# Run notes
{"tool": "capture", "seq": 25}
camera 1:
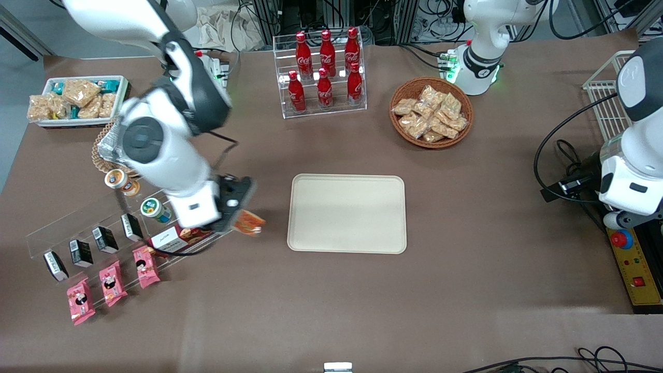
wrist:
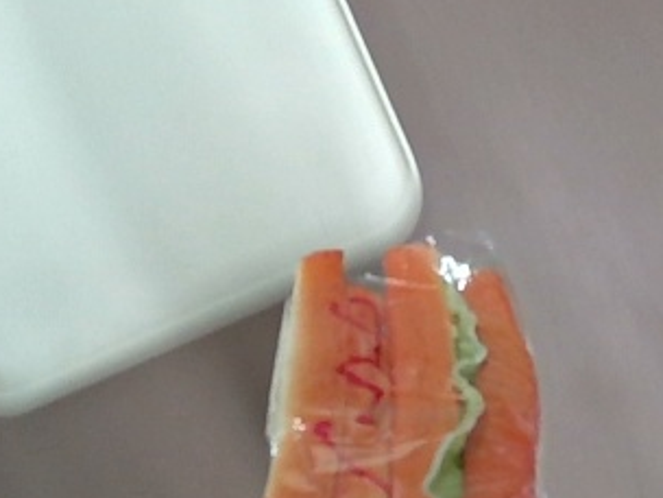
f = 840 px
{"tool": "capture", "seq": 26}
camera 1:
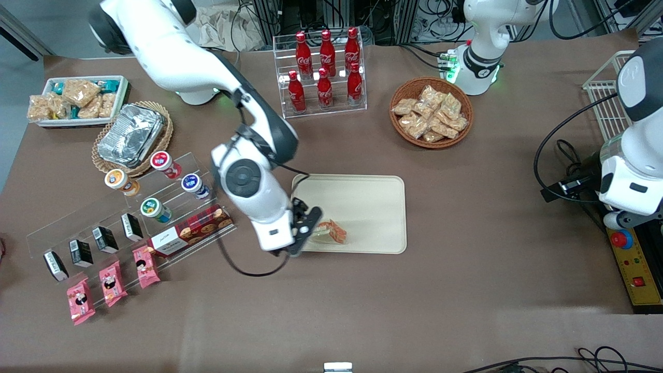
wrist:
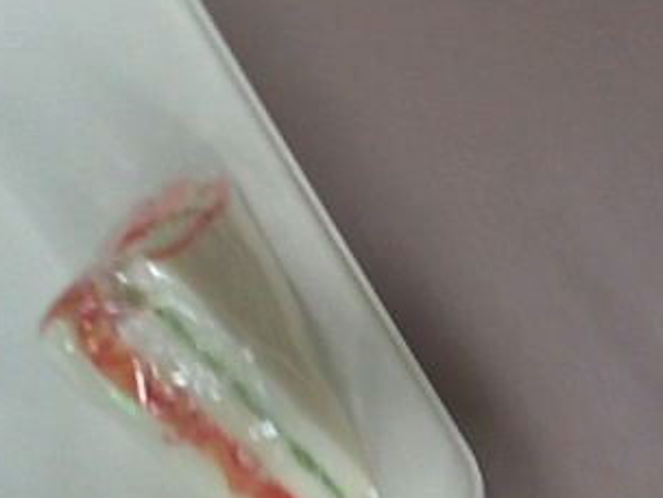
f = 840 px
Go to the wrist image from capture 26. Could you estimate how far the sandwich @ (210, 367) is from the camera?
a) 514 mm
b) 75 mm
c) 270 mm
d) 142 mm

c

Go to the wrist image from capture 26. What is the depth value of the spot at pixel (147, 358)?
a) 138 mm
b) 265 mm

b

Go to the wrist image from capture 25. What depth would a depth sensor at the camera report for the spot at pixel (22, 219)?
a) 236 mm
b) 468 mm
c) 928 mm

b

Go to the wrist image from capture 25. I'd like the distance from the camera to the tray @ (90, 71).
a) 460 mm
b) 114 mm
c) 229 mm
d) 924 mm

a

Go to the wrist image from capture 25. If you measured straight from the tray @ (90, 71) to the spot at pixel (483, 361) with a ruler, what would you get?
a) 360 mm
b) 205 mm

a

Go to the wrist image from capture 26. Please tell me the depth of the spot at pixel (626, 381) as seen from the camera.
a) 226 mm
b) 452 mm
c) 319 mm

c

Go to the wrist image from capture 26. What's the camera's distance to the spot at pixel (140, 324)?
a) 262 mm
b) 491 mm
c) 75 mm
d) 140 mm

a

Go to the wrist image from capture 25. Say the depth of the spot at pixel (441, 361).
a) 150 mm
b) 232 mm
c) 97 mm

a

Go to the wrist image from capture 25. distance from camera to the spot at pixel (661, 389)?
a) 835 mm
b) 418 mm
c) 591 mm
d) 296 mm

b

